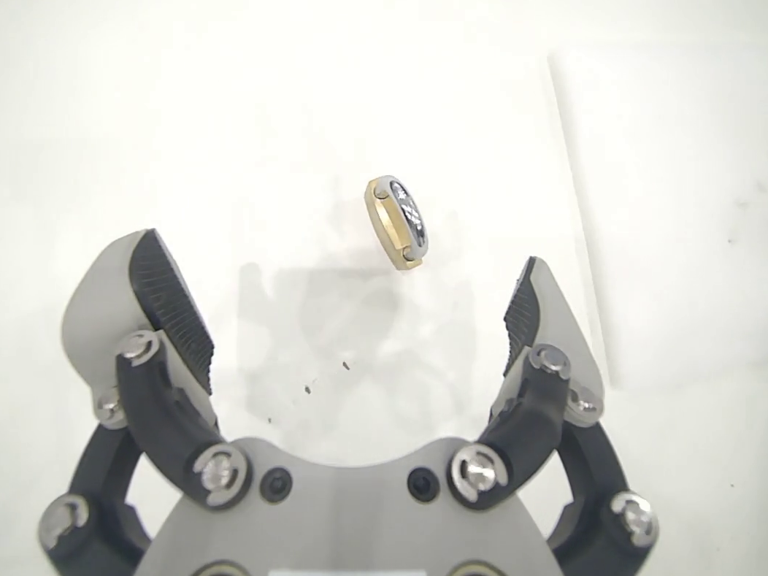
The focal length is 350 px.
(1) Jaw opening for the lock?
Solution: About 2.3 cm, judging by the image.
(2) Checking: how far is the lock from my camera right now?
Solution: 16.0 cm from the camera.
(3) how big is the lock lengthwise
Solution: Somewhere around 4.5 cm.
